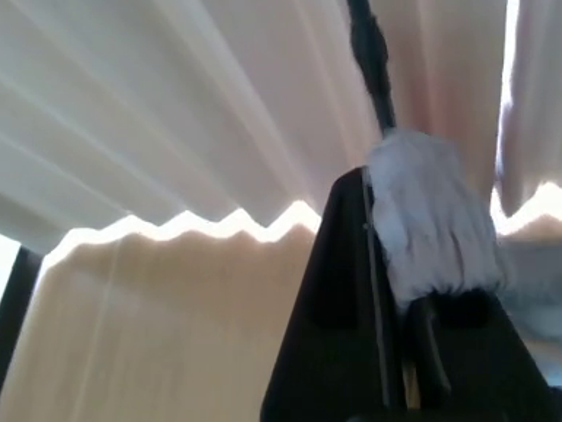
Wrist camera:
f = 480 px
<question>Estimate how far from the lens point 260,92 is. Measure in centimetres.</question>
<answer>Roughly 78 centimetres.</answer>
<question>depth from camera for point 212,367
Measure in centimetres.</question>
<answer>Roughly 128 centimetres from the viewpoint.</answer>
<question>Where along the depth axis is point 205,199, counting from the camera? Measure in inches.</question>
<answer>50 inches.</answer>
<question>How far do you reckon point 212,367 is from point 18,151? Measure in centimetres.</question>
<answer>It's about 69 centimetres.</answer>
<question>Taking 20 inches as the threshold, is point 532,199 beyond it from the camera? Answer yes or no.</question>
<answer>yes</answer>
